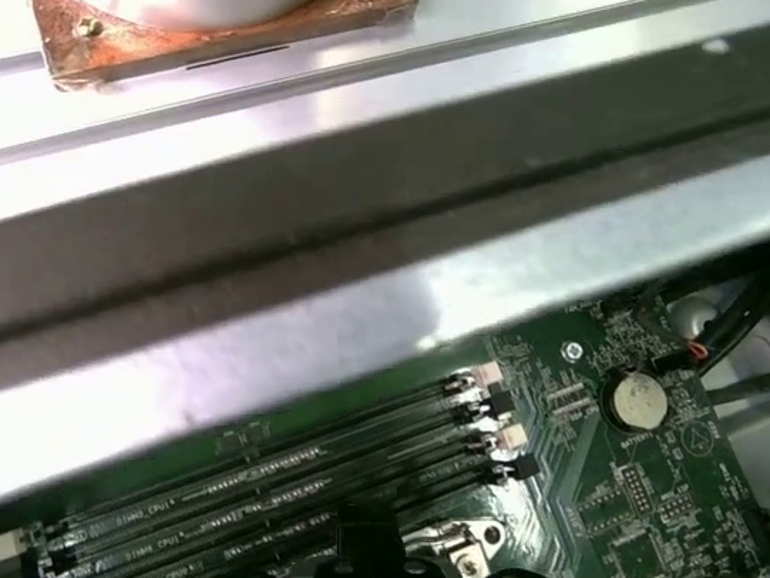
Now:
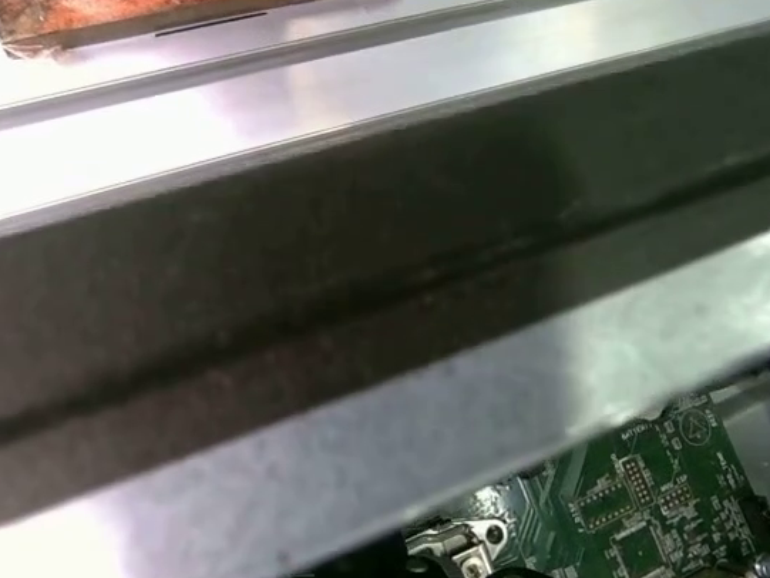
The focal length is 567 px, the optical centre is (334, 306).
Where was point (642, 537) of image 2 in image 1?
[641, 544]
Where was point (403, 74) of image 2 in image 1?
[415, 100]
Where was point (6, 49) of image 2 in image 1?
[55, 83]
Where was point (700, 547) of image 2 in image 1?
[702, 557]
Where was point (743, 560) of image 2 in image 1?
[747, 572]
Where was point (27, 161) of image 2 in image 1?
[70, 182]
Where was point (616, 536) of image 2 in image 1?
[615, 542]
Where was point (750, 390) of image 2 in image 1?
[760, 406]
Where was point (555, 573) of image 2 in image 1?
[552, 574]
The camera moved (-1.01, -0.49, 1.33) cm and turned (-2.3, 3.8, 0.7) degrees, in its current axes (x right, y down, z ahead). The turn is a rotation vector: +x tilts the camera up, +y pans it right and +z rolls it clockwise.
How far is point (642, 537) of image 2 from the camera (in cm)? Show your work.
Same point in image 1: (641, 544)
Lens distortion: small
Corrected for the turn = (641, 544) rotated by (2.3, -3.8, -0.7) degrees = (592, 507)
Parallax in x = 592 - 642 = -50 px
Pixels from centre = 592 - 334 = 258 px
Depth = (focal length * move right - pixels from centre * move ahead) / parallax = (567 * (-1.01) - 258 * 1.33) / (-50) = (-572.67 - 343.14) / (-50) = -915.81 / (-50) = 18.3 cm
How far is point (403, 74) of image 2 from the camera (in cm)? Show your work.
Same point in image 1: (415, 100)
Lens distortion: small
Corrected for the turn = (415, 100) rotated by (2.3, -3.8, -0.7) degrees = (375, 75)
Parallax in x = 375 - 403 = -28 px
Pixels from centre = 375 - 334 = 41 px
Depth = (focal length * move right - pixels from centre * move ahead) / parallax = (567 * (-1.01) - 41 * 1.33) / (-28) = (-572.67 - 54.53) / (-28) = -627.2 / (-28) = 22.4 cm
